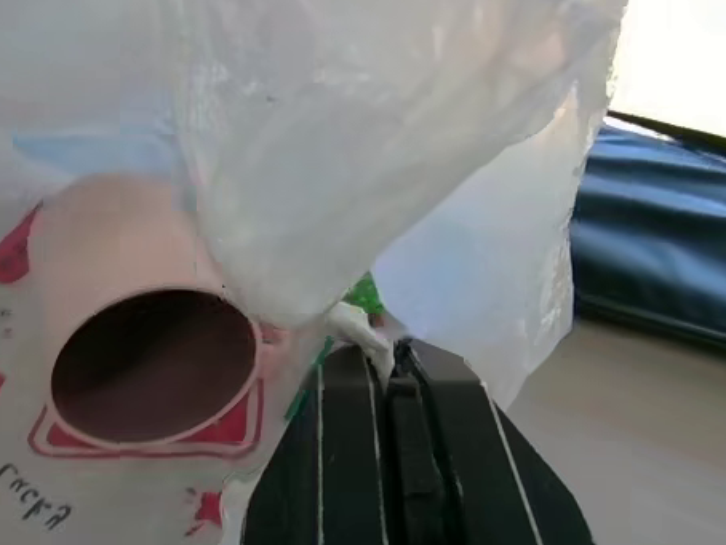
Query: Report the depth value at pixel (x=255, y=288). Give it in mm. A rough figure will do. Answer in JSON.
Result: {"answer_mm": 94}
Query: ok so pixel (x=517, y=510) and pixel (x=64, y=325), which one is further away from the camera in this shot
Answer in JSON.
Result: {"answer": "pixel (x=64, y=325)"}
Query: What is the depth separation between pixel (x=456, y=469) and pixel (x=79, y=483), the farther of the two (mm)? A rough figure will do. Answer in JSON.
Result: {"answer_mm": 170}
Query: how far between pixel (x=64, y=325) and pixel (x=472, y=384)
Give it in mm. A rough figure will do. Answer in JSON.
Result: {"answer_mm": 160}
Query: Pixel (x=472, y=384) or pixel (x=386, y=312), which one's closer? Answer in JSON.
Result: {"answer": "pixel (x=472, y=384)"}
